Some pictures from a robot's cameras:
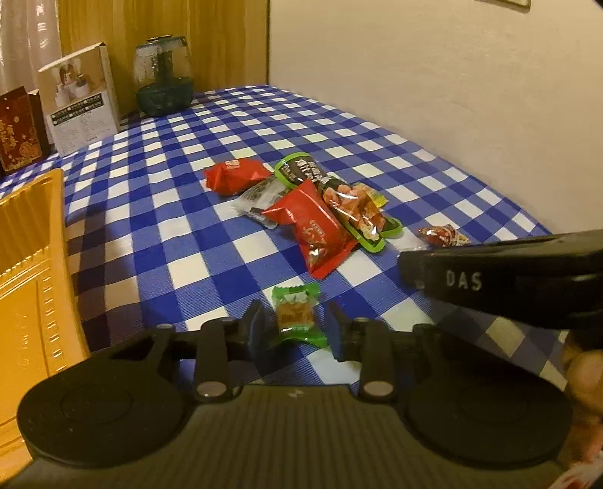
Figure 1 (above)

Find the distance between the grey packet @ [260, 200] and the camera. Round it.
about 23 cm
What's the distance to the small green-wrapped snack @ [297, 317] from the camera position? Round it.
about 15 cm
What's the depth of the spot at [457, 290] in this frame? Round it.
about 9 cm
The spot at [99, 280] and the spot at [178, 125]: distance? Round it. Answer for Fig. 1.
about 35 cm
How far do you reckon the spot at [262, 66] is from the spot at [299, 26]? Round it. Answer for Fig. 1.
about 18 cm
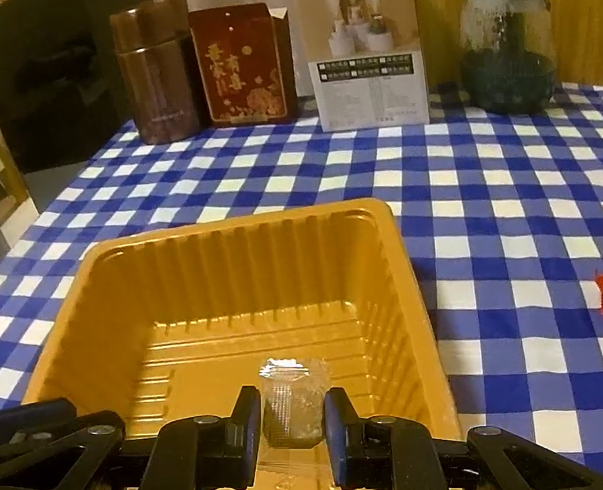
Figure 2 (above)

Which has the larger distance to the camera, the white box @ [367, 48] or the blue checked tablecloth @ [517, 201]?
the white box
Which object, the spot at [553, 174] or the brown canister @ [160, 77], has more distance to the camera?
the brown canister @ [160, 77]
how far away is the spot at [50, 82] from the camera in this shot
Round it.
about 79 cm
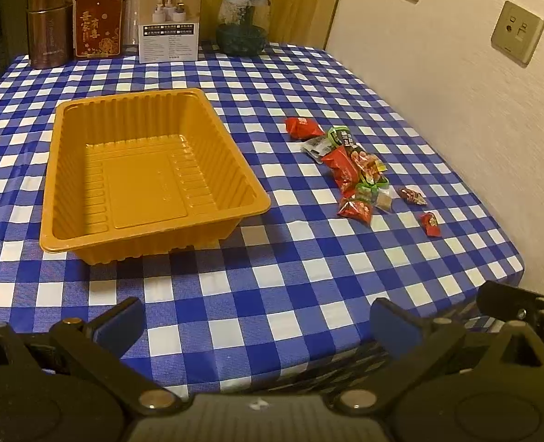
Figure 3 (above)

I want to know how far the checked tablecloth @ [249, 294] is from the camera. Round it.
about 33 cm
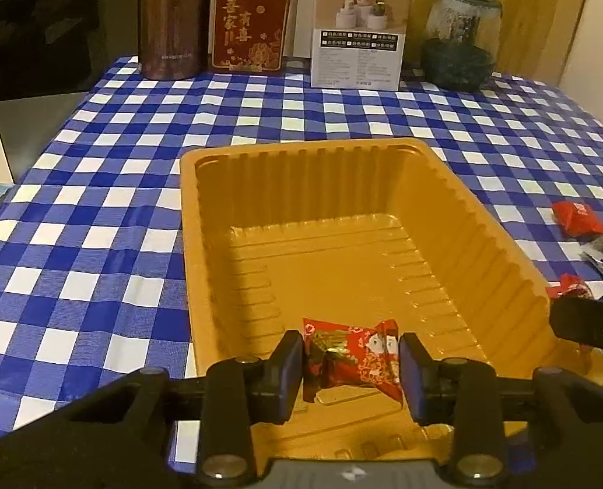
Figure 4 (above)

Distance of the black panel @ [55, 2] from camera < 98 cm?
yes
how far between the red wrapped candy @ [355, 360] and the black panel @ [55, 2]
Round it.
about 87 cm
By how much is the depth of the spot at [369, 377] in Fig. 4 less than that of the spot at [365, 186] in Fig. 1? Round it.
12 cm
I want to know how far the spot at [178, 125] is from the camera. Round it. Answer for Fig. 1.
about 43 cm
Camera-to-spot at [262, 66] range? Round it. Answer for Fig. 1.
about 64 cm
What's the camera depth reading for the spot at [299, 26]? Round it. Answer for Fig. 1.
about 49 cm
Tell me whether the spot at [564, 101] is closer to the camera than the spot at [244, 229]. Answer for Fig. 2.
no
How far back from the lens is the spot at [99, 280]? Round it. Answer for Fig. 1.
about 18 cm
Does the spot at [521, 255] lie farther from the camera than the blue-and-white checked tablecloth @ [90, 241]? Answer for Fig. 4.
no
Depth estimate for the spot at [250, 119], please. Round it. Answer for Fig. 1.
about 45 cm
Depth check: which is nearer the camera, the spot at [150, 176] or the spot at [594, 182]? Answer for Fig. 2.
the spot at [594, 182]
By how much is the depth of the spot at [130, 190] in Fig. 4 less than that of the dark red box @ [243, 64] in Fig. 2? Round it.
18 cm
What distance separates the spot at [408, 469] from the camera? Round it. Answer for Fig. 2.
about 7 cm
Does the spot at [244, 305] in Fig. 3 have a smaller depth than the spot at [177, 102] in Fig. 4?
yes
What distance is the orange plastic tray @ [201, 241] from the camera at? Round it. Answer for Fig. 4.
about 26 cm
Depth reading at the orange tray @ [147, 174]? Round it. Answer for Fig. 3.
about 42 cm
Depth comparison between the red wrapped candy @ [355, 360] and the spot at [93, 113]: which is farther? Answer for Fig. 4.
the spot at [93, 113]
